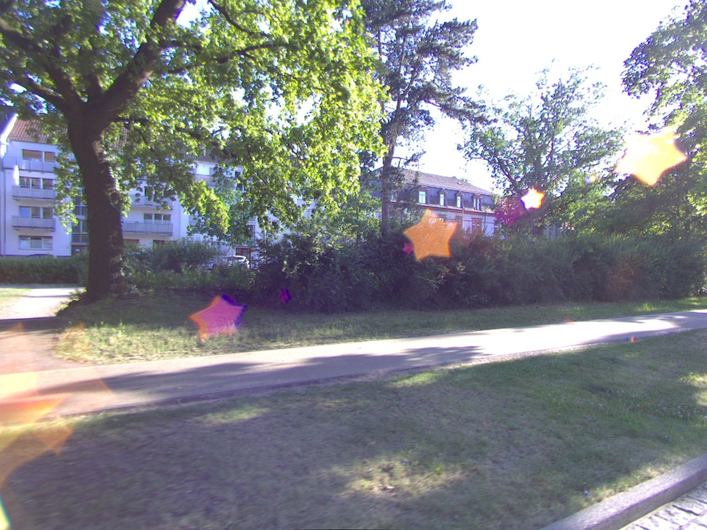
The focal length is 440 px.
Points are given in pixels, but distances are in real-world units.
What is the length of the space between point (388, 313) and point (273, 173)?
13.6ft

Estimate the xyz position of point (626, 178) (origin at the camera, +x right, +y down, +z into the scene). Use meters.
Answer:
(16.74, -5.09, 26.98)

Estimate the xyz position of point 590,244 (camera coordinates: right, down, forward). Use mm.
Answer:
(8189, -686, 15223)

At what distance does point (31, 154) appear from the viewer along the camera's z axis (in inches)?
1685

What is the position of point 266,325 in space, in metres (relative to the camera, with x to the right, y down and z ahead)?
(-1.55, 1.03, 7.69)

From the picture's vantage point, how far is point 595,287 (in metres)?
14.9

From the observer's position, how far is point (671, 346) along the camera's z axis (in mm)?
7534

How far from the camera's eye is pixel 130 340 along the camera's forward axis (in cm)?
624

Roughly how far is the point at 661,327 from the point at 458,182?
2623 inches

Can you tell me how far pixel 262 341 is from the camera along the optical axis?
6.83 m

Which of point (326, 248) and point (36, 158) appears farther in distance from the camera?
point (36, 158)

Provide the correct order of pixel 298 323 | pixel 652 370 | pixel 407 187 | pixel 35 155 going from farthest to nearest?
1. pixel 35 155
2. pixel 407 187
3. pixel 298 323
4. pixel 652 370

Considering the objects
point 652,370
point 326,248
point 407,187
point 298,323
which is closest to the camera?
point 652,370

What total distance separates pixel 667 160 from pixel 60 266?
30055 mm

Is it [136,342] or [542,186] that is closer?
[136,342]

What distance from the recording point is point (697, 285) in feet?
63.3

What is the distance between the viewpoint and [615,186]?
23.7 metres

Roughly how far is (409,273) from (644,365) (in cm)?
509

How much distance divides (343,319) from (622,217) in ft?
62.3

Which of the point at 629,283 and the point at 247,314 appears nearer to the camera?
the point at 247,314

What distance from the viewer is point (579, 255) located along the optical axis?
15.1m

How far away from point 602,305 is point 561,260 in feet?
5.71

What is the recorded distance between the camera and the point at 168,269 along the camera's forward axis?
963 inches
